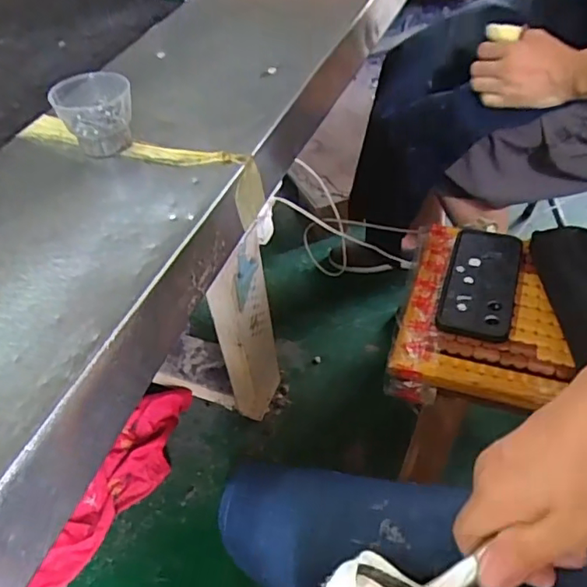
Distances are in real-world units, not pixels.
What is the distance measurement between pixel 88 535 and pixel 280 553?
0.684 metres

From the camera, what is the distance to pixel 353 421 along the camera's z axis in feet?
3.223

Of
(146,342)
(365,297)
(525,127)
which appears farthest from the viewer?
(365,297)

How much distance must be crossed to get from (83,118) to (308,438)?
2.274 ft

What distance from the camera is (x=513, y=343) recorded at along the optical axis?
1.995 feet

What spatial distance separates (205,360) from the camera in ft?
3.553

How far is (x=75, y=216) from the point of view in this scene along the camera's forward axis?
42.4 cm

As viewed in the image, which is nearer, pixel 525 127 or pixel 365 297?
pixel 525 127

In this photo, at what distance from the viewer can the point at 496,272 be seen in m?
0.673

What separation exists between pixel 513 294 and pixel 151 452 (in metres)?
0.695

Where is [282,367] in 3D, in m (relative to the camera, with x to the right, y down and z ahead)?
(-0.022, 0.154, 1.175)

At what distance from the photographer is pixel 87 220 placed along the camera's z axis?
1.382 ft

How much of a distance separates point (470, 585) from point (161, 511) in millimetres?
787

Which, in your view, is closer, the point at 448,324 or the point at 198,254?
the point at 198,254

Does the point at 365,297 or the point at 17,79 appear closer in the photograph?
the point at 17,79

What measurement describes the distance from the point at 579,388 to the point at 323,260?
1108 mm

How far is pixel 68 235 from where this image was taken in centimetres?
40.9

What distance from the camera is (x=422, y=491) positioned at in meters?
0.426

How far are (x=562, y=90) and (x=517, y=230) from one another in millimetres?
778

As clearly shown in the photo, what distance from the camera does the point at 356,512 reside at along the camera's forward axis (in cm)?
40.5

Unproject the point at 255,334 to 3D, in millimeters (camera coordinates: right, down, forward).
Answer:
(-61, 66, 899)

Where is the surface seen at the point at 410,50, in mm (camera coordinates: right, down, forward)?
(213, -443, 1022)

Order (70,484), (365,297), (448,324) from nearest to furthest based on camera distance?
(70,484)
(448,324)
(365,297)
